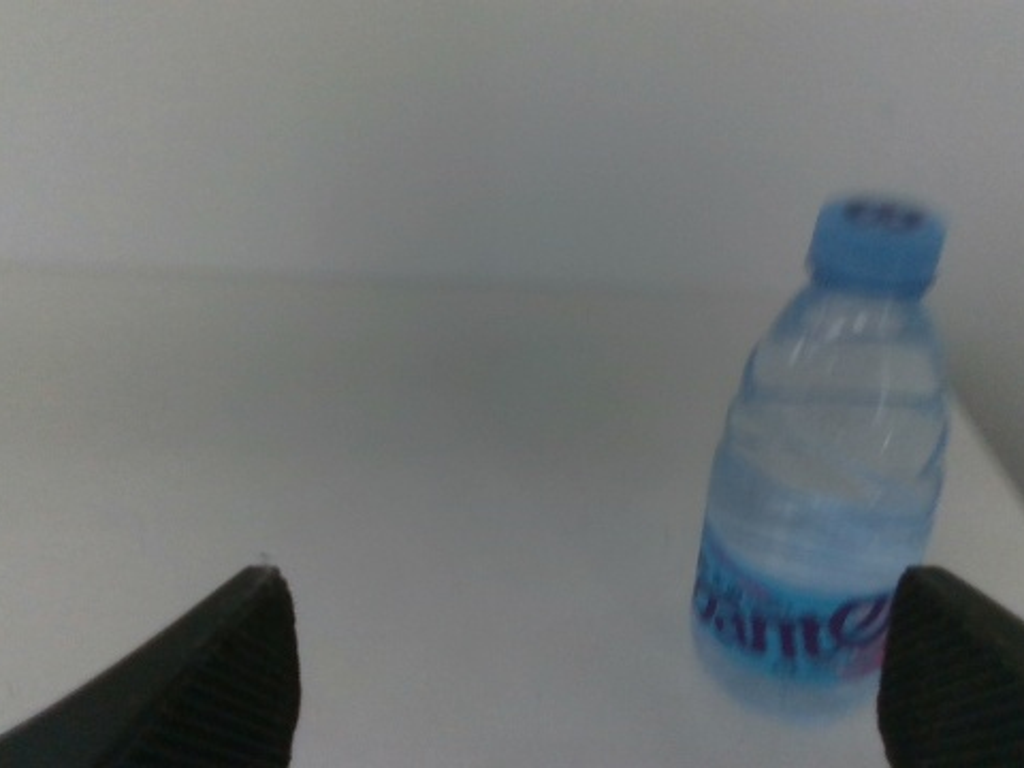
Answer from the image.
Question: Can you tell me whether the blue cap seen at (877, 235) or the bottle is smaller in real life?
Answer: The blue cap

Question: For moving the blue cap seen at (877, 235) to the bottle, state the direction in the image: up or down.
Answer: Down

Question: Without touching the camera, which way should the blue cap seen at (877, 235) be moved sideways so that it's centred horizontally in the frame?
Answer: Left

